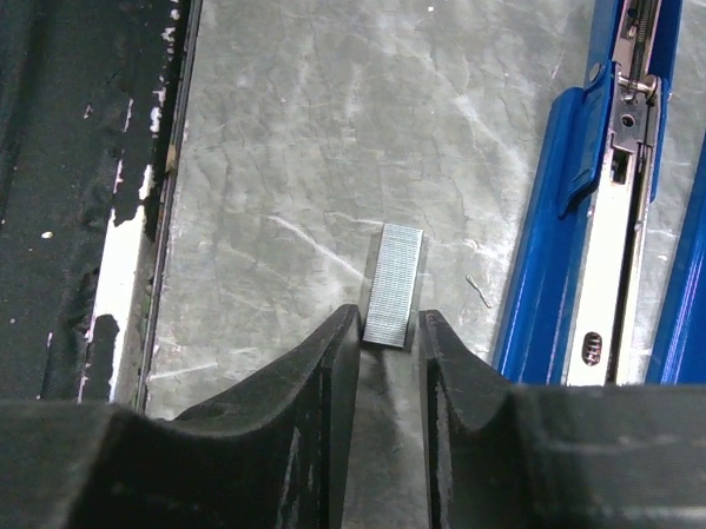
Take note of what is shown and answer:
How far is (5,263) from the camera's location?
15.7cm

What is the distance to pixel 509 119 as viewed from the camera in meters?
0.174

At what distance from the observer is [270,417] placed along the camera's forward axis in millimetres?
73

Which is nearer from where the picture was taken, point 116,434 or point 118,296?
point 116,434

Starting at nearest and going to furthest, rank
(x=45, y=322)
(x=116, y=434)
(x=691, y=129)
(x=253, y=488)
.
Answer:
1. (x=116, y=434)
2. (x=253, y=488)
3. (x=45, y=322)
4. (x=691, y=129)

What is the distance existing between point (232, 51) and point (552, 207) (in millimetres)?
120

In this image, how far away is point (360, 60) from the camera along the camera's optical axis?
0.178 m

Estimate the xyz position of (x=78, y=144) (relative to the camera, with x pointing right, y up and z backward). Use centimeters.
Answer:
(-8.4, 3.7, -16.7)

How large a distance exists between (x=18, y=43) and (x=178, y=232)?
8.3cm

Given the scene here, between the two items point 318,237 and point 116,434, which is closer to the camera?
point 116,434

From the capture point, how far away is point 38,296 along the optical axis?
0.508 ft

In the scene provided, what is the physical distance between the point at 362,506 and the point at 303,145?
0.364ft

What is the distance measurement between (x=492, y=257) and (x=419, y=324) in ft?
0.119

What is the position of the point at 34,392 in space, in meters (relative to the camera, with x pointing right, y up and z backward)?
(-0.086, -0.035, -0.148)

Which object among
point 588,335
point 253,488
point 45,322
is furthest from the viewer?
point 45,322

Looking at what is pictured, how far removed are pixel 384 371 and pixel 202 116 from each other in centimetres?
10.1

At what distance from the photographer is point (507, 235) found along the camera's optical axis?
0.536 ft

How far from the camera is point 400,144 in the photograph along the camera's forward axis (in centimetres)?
17.1

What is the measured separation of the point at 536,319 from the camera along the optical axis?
0.147 meters

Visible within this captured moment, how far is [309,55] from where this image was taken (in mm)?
178

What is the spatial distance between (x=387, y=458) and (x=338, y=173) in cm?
8.9

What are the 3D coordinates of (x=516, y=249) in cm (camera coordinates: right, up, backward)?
(5.4, 0.5, -16.2)
